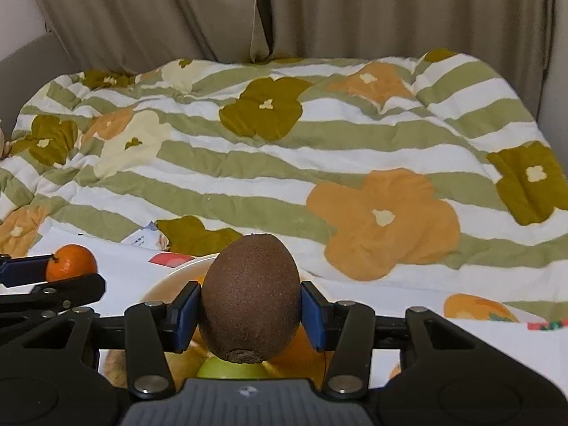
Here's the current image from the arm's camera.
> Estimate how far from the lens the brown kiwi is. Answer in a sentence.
The range from the camera to the brown kiwi is 0.124 m.
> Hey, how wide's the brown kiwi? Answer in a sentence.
The real-world width of the brown kiwi is close to 0.039 m.
